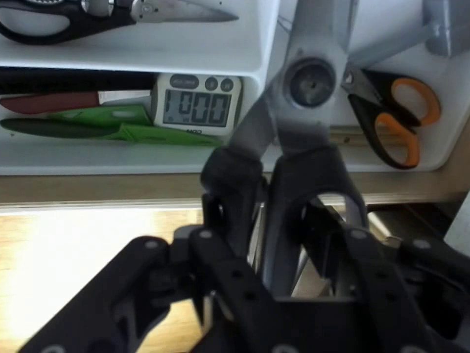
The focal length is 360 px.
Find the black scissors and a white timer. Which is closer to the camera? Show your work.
Black scissors: pixel (136, 15), depth ≈ 29.5 cm
White timer: pixel (195, 98), depth ≈ 33.9 cm
Compare the depths: 29.5 < 33.9
Answer: black scissors
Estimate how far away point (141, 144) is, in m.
0.356
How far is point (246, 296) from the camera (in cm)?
8.8
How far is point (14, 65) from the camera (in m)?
0.275
